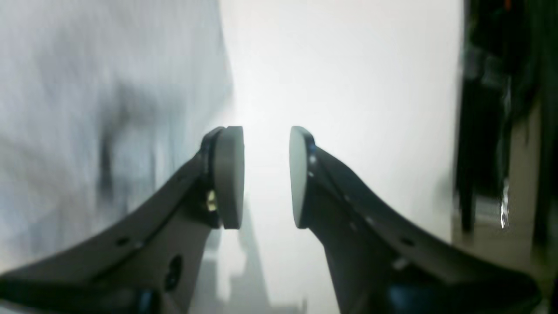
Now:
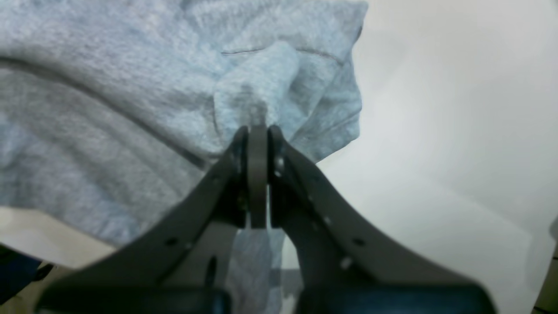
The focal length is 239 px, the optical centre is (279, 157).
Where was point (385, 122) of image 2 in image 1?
[262, 133]
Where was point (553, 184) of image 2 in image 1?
[424, 158]
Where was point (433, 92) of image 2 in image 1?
[300, 101]
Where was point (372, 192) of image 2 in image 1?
[263, 195]
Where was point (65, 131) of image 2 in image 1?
out of view
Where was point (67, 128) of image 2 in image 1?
out of view
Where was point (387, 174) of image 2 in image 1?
[273, 178]
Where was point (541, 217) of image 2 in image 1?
[421, 188]
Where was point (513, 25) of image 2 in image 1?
[355, 38]
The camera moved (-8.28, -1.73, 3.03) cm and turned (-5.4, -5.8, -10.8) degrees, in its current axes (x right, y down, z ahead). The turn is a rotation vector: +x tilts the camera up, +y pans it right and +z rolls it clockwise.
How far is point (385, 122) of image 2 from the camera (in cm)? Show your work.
Match in image 1: (262, 133)
Lens distortion: small
Corrected for the turn = (262, 133) rotated by (5.4, 5.8, 10.8) degrees = (293, 110)
Shift in x = 293 − 385 = -92 px
Pixels from centre = 293 − 279 = 14 px
Depth = (focal length × move right − pixels from centre × move ahead) / shift = (239 × (-8.28) − 14 × 3.03) / (-92) = (-1978.92 − 42.42) / (-92) = -2021.34 / (-92) = 22.0 cm
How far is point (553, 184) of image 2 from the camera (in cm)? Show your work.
Match in image 1: (424, 158)
Lens distortion: too large to triangulate
Depth ≈ 25.1 cm
